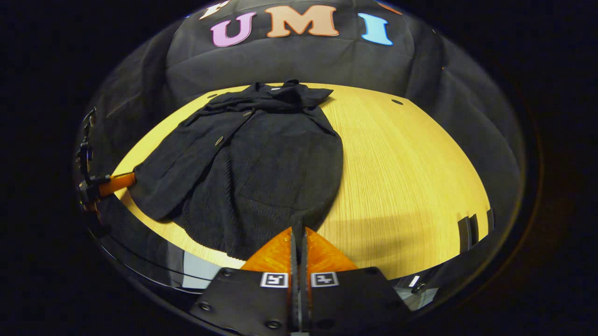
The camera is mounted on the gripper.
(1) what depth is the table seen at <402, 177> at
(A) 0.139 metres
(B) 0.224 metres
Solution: B
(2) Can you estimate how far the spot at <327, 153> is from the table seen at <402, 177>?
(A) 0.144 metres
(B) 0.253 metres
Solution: A
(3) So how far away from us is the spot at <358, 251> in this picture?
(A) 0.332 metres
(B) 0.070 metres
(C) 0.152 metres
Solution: C
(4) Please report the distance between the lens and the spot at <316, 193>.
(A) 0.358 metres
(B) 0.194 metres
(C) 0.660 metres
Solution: B
